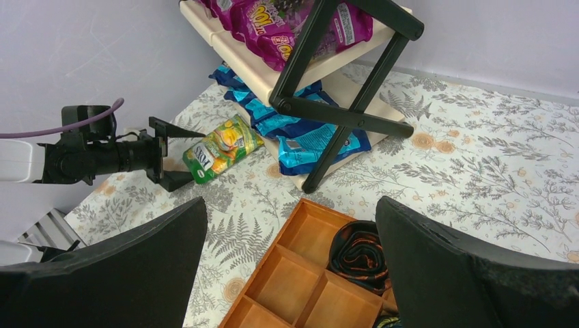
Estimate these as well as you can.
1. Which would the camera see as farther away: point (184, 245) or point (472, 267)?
point (184, 245)
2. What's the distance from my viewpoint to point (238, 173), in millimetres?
615mm
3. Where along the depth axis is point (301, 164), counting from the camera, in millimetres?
511mm
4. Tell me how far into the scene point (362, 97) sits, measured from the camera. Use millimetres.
452mm
